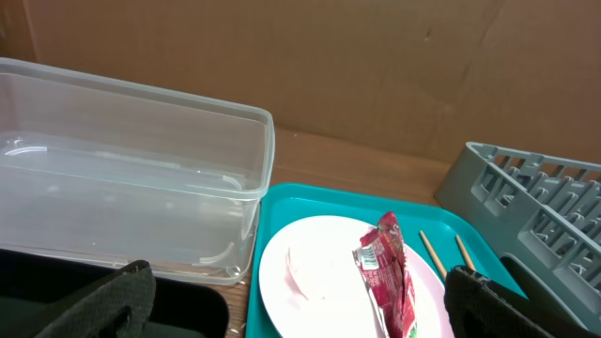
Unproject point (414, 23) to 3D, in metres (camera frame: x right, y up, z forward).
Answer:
(0.194, 0.251, 0.521)

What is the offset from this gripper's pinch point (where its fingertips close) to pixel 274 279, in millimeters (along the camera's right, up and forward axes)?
(-24, -65, 181)

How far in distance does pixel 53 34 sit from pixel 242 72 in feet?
1.118

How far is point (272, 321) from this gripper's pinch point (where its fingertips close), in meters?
0.164

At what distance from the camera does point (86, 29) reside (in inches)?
20.98

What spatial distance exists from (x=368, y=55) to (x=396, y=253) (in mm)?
379

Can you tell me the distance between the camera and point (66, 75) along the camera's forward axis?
1.119 ft

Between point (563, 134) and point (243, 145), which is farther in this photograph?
point (563, 134)

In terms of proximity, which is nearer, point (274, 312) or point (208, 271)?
point (274, 312)

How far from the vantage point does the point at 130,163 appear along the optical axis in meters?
0.392

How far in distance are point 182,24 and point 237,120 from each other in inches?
10.76

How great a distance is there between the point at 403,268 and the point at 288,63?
0.412m

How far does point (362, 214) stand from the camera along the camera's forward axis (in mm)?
419

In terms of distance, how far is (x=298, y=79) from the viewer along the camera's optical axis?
22.49 inches

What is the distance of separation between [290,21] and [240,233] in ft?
1.332

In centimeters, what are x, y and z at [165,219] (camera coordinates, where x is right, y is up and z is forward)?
(-10.7, -3.9, 23.8)

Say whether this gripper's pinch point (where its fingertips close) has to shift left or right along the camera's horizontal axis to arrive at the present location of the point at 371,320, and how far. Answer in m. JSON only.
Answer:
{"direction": "right", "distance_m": 0.064}

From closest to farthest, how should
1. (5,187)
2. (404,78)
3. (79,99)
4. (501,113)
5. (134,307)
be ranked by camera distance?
(134,307)
(5,187)
(79,99)
(404,78)
(501,113)

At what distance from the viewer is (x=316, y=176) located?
48.6 centimetres

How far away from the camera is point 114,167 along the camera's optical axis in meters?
0.377

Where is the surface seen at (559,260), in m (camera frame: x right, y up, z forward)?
(0.277, -0.097, 0.324)

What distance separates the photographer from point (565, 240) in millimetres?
321

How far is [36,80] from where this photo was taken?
0.341 m

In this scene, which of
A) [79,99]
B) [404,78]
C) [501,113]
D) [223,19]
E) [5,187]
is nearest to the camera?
[5,187]

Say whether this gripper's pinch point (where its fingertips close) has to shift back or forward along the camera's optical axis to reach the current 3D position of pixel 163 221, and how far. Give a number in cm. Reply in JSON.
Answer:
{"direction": "forward", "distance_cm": 14.4}

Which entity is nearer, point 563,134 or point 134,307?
point 134,307

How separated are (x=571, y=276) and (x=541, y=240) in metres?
0.043
